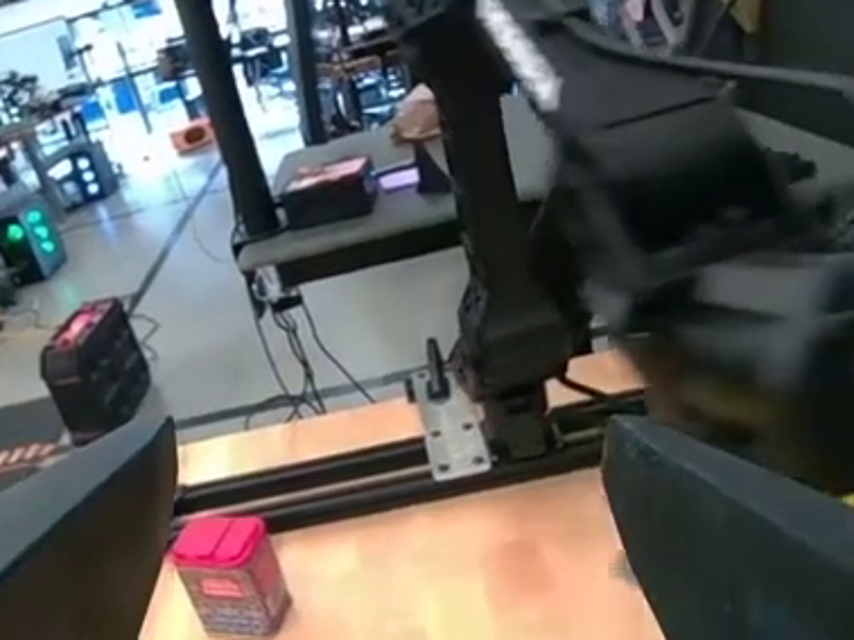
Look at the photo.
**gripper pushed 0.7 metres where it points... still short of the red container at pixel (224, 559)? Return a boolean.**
False

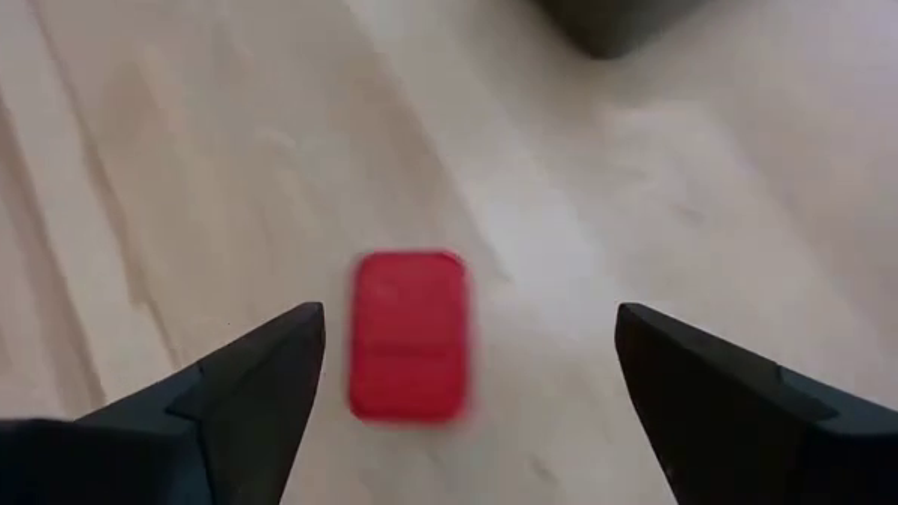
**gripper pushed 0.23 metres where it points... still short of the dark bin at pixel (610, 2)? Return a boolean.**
False

